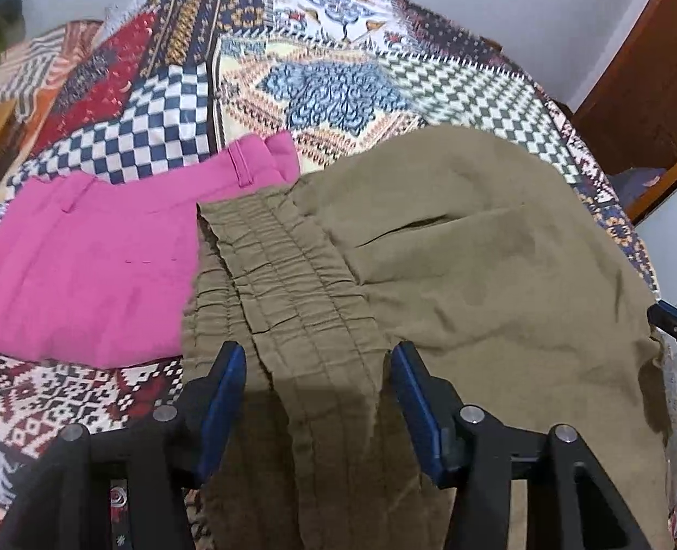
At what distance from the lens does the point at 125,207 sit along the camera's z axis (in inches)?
8.40

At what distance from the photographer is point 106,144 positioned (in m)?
0.23

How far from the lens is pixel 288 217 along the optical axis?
168 millimetres

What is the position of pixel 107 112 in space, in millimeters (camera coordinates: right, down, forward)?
(-215, -152, 231)

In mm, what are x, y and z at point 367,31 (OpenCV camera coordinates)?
(43, -320, 353)

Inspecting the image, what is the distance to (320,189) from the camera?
187 millimetres

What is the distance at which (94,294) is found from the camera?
0.516 feet

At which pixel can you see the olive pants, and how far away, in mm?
(481,269), 170 mm

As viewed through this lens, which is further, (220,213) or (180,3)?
(180,3)

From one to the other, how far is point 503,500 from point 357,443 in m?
0.07

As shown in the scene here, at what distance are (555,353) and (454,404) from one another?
116 mm

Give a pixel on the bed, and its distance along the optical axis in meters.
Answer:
[340, 79], 0.252 meters

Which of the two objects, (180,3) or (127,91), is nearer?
(127,91)

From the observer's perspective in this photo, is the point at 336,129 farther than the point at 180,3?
No

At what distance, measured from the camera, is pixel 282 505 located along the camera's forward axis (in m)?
0.10

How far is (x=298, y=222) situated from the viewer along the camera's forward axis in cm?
16.5

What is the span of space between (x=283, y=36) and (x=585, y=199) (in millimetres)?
402

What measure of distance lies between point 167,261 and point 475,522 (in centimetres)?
19.3

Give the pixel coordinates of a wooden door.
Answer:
(671, 51)

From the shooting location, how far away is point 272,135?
0.24 m
